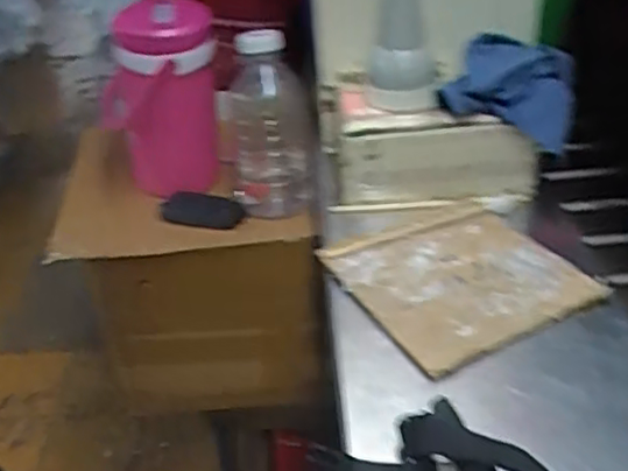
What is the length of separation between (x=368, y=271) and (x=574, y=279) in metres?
0.173

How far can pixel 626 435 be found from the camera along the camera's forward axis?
49.2cm

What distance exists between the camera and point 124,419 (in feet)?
5.092

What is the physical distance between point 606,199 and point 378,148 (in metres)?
0.287

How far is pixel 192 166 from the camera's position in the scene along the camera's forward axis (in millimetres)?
1202

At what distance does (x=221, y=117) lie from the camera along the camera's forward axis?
3.452 feet

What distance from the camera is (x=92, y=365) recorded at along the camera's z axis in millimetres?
1566

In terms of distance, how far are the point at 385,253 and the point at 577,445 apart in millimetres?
244

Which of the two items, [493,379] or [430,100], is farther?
[430,100]

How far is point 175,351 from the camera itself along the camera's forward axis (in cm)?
96.3

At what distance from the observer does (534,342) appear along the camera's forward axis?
22.50 inches

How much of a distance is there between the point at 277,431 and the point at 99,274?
369 mm

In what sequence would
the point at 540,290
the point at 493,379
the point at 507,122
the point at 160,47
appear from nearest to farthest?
1. the point at 493,379
2. the point at 540,290
3. the point at 507,122
4. the point at 160,47

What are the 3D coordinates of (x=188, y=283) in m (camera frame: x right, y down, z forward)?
(-0.157, 0.060, 0.898)

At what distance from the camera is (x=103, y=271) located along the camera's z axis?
917 mm

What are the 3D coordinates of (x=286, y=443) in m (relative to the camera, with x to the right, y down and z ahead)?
(-0.042, 0.313, 1.089)

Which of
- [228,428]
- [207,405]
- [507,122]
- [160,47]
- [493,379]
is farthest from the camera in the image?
[228,428]

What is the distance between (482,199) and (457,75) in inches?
5.04

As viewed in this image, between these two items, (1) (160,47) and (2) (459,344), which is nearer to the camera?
(2) (459,344)

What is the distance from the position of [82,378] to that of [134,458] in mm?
215

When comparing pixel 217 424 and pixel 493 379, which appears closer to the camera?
pixel 493 379

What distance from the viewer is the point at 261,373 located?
38.29 inches

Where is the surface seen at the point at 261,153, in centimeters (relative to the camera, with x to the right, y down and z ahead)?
(-6.4, -10.1, 88.4)
